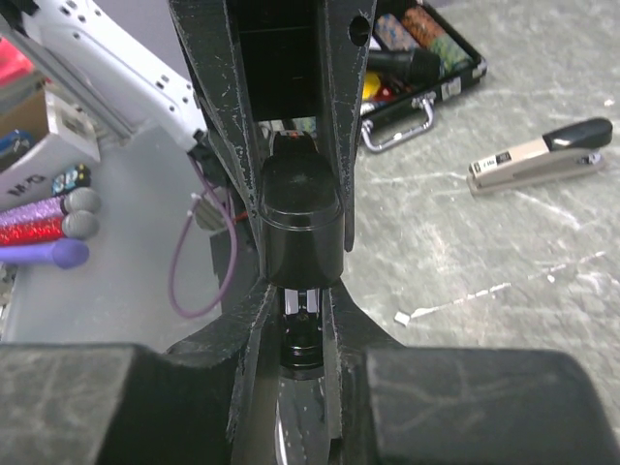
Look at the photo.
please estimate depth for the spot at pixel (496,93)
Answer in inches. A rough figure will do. 21 inches
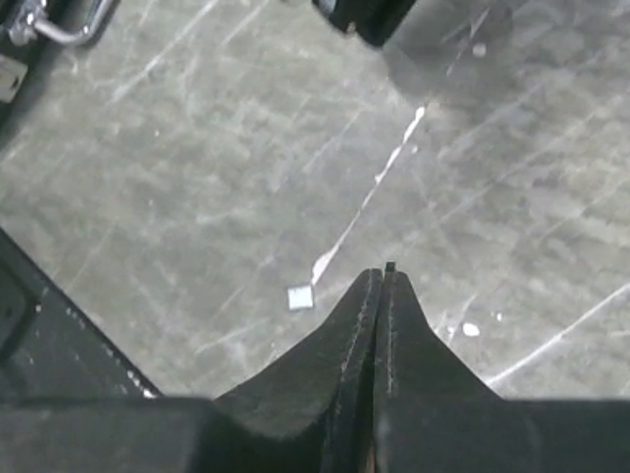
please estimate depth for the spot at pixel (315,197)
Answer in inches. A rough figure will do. 14 inches
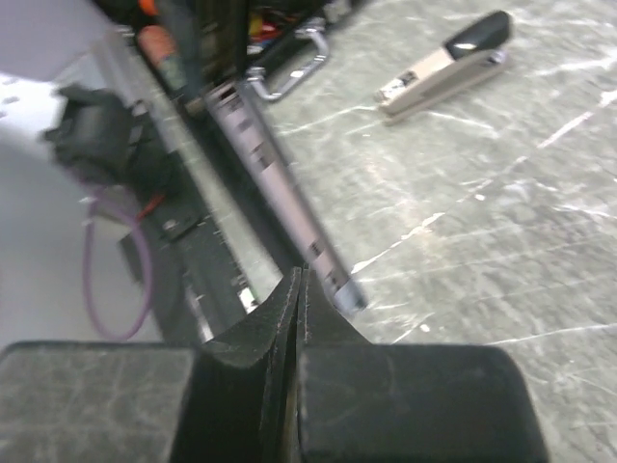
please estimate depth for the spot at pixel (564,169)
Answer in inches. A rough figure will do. 14 inches
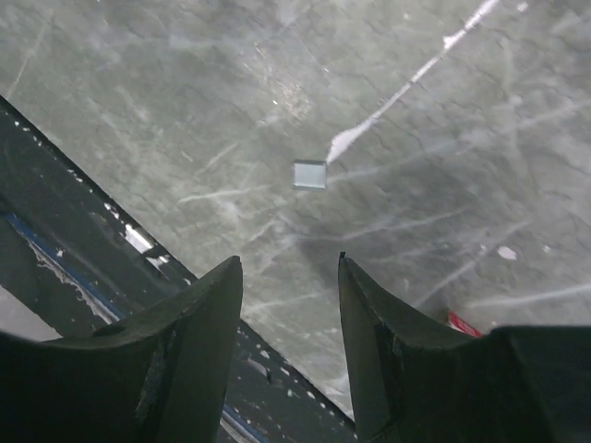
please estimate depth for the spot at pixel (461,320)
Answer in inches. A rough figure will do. 7 inches
